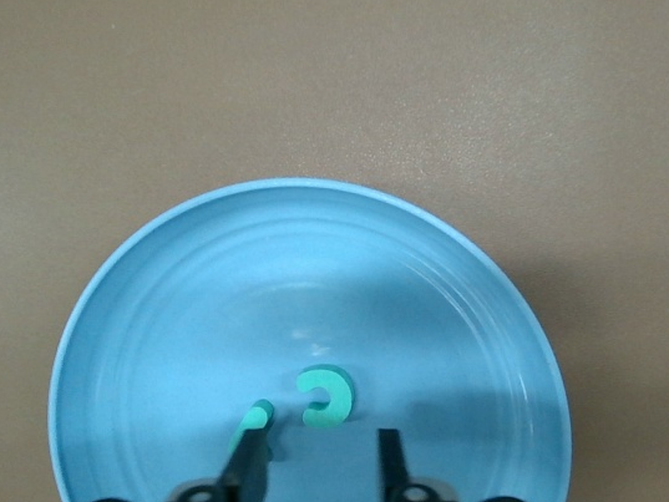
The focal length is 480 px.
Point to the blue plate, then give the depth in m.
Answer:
(135, 293), 0.190 m

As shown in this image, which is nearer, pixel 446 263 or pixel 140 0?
pixel 446 263

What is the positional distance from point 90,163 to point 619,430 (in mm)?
240

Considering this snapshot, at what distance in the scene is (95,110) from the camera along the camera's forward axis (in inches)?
8.01

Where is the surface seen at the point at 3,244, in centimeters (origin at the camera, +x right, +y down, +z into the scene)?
(-14.4, -0.3, 21.3)

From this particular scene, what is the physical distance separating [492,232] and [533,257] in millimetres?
18

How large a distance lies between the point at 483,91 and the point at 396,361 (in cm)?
10.8

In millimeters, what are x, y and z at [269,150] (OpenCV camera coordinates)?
(-26, -40, 194)

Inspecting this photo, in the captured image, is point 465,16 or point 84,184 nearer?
point 465,16

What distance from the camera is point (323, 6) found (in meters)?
0.19

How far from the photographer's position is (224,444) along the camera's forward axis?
0.649 ft

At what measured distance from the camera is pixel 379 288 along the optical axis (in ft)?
0.61

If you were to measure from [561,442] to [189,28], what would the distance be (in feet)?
0.68

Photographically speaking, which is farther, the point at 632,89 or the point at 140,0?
the point at 140,0

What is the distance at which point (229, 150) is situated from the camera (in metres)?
0.20

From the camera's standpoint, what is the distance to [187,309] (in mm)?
196

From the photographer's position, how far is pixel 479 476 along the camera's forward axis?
180mm

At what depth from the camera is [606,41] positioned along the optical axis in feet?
0.57
